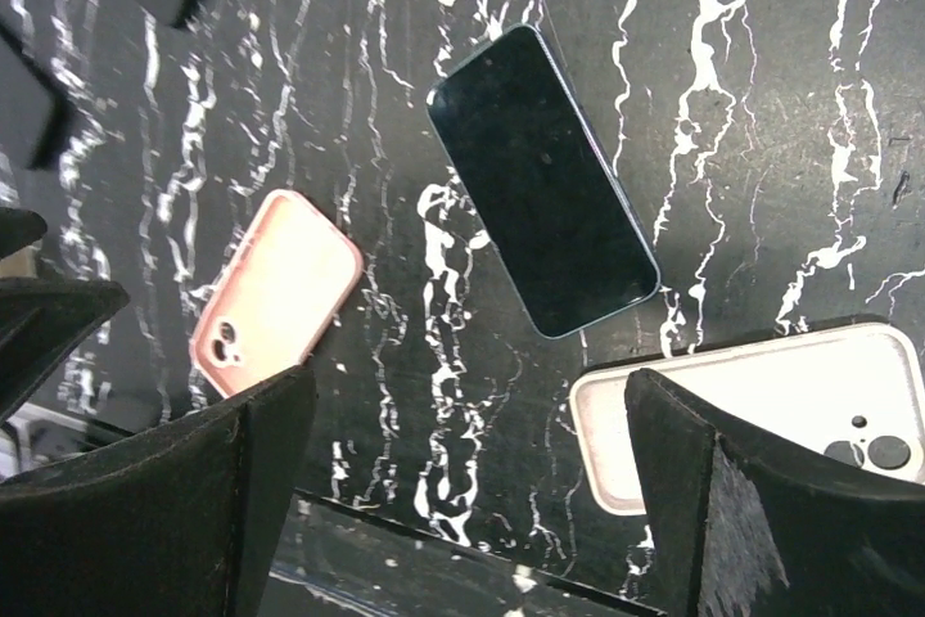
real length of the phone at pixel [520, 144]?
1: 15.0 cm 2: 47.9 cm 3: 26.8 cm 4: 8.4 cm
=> 1: 15.0 cm
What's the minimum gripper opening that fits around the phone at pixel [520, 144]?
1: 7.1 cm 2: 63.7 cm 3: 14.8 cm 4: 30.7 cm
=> 1: 7.1 cm
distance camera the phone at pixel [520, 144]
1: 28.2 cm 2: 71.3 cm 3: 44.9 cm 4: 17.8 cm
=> 1: 28.2 cm
